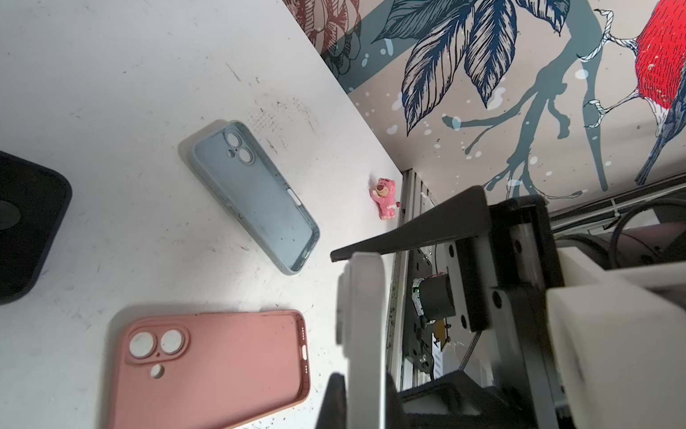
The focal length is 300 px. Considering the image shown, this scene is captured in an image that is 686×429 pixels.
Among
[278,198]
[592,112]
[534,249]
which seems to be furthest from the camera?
[592,112]

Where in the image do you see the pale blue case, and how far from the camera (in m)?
(256, 199), 0.311 m

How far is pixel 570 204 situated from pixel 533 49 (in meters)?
0.369

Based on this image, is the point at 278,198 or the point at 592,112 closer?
the point at 278,198

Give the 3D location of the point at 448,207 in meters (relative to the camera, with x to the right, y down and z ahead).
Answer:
(0.049, -0.003, 0.138)

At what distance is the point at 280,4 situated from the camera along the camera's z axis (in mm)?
474

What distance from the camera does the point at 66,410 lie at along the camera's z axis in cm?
16.7

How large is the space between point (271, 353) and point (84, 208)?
16.9cm

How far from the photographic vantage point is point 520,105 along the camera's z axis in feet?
1.799

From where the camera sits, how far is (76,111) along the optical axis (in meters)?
0.216

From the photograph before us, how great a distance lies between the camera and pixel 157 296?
21.6cm

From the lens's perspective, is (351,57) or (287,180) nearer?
(287,180)

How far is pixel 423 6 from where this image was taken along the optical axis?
19.24 inches

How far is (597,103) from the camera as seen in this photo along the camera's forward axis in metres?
0.516

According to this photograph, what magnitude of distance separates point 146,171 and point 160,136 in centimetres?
3.4

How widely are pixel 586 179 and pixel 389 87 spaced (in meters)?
0.465

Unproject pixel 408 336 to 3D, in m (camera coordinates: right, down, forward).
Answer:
(0.098, 0.167, 0.438)

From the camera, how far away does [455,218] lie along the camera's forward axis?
13.6 cm
